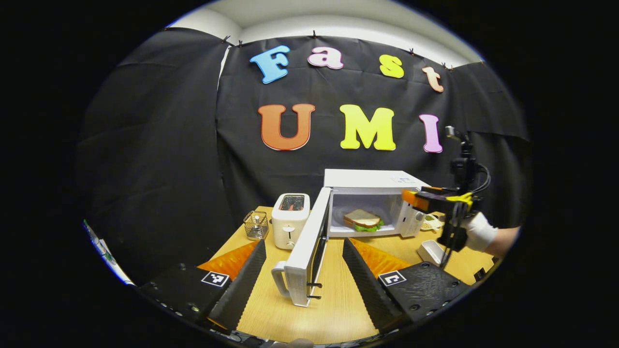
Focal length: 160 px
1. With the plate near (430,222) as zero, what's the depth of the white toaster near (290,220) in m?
-0.110 meters
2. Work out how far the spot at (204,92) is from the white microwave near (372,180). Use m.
0.998 meters
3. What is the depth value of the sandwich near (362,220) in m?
0.553 meters
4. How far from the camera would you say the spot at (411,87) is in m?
0.736 meters
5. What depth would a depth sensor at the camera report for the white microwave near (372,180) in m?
0.552 meters
